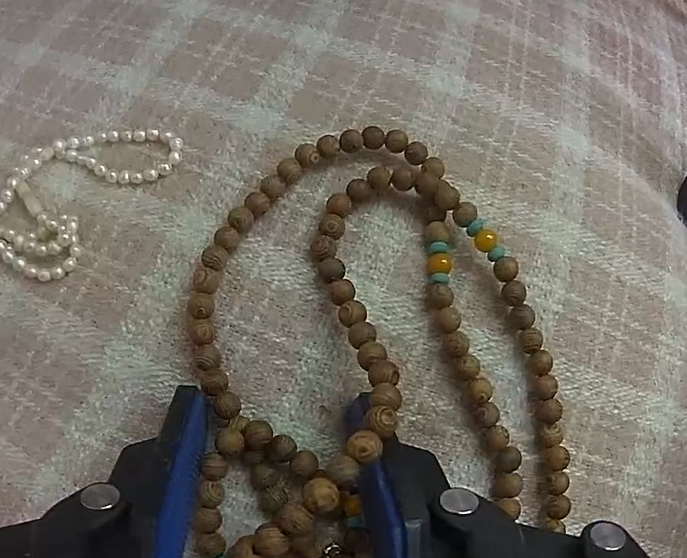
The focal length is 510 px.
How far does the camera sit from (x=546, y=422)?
0.123 m

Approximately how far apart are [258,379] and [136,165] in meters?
0.074

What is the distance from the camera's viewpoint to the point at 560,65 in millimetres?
173

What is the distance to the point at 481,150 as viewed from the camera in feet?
0.502

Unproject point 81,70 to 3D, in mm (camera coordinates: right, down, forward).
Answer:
(-90, -74, 152)

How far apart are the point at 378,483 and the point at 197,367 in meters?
0.056

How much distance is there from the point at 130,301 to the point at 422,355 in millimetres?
77

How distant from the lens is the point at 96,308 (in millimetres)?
124

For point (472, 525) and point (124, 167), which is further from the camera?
point (124, 167)

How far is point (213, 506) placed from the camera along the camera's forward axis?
0.359ft

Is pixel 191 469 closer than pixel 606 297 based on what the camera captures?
Yes

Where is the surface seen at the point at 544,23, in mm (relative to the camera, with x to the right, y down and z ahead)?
(86, -103, 181)

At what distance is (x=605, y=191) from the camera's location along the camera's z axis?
0.503 feet

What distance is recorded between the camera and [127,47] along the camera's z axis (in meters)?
0.157

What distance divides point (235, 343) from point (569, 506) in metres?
0.096

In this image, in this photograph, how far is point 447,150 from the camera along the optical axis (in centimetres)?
15.1

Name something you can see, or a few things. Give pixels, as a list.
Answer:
- wooden bead necklace [351, 357]
- pearl necklace [35, 207]
